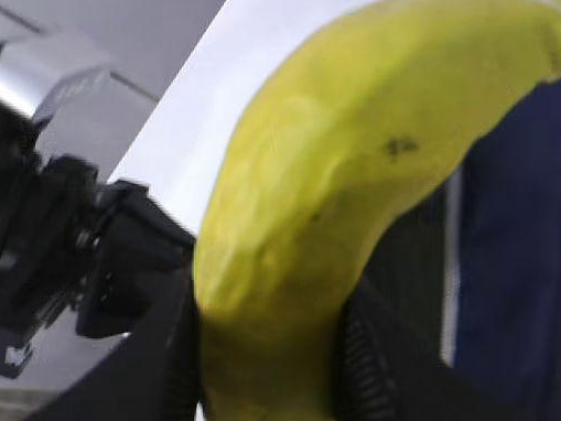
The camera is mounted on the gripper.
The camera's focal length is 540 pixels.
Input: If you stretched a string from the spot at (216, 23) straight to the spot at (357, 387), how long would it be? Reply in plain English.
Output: Looks like 67.5cm.
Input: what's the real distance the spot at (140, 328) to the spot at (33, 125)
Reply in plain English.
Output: approx 17.5cm
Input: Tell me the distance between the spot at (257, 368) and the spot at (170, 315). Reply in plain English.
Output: I get 1.8cm.
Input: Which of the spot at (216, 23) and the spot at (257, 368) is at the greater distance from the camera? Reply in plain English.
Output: Probably the spot at (216, 23).
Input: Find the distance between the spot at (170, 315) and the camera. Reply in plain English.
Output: 9.4cm.
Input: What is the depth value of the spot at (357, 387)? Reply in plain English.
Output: I'd estimate 8.8cm.
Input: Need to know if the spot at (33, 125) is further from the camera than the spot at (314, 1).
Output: no
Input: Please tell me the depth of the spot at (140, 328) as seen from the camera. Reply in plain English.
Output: Maybe 9.0cm.
